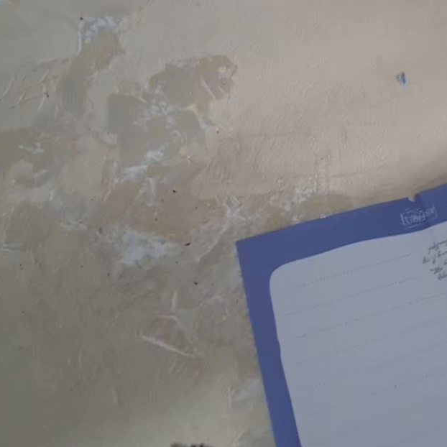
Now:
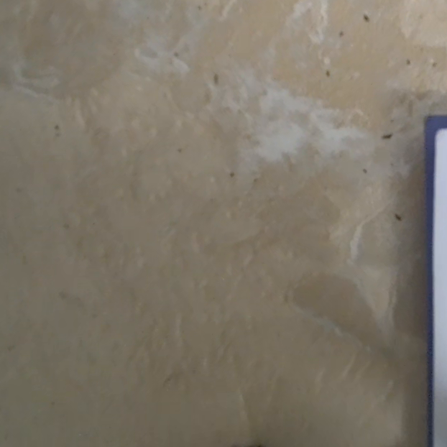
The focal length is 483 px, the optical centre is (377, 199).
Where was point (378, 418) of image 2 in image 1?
[192, 393]
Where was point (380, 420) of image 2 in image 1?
[193, 394]
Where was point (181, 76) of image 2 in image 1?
[83, 231]
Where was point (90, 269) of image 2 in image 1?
[34, 332]
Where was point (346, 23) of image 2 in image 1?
[164, 194]
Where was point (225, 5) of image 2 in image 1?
[104, 196]
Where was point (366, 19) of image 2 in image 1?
[174, 191]
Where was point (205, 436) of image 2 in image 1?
[94, 415]
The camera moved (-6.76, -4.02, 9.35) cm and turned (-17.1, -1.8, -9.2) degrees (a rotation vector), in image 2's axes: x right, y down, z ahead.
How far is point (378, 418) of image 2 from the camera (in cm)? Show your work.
Match in image 1: (192, 393)
Lens distortion: small, but non-square pixels can throw off triangulation
Depth by eye ≈ 9.6 cm
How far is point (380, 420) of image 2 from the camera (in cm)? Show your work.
Match in image 1: (193, 394)
Lens distortion: small, but non-square pixels can throw off triangulation
Depth by eye ≈ 9.6 cm
